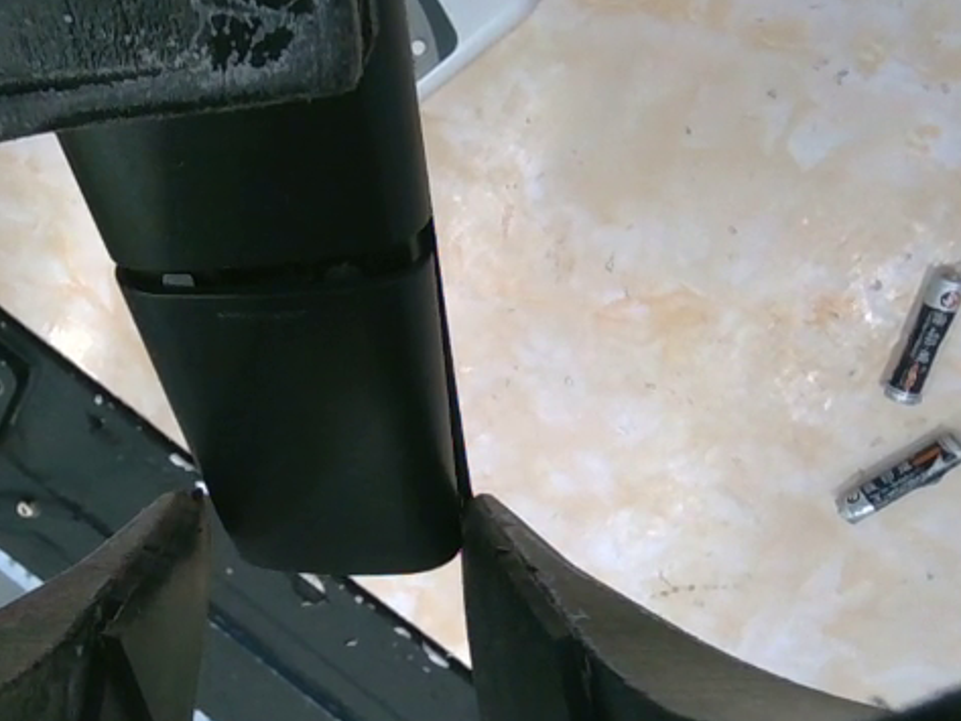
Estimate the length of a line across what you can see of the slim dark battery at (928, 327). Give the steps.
Actual span ≈ 4.4 cm
Opposite edges: (898, 401), (953, 271)
Apparent span = √((953 - 898)² + (401 - 271)²) = 141 px
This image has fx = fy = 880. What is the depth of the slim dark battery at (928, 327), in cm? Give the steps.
Depth = focal length × actual span / apparent span = 880 × 4.4 / 141 = 27.5 cm
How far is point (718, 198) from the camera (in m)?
0.286
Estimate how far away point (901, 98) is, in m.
0.260
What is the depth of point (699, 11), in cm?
26.9
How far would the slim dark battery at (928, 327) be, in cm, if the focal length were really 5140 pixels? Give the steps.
Depth = focal length × actual span / apparent span = 5140 × 4.4 / 141 = 160.4 cm
